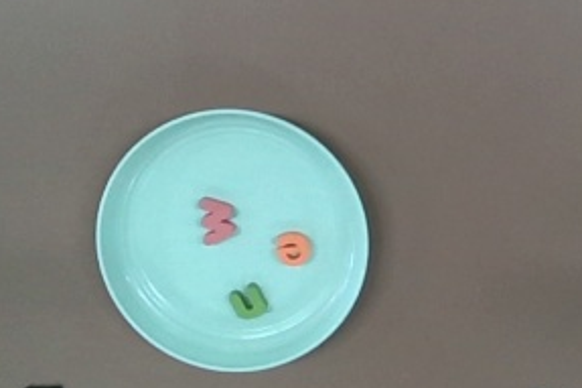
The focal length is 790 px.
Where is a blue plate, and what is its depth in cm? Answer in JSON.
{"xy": [173, 277], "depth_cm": 59.8}
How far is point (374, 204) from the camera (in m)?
0.586
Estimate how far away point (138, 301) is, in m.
0.591
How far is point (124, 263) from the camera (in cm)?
58.7
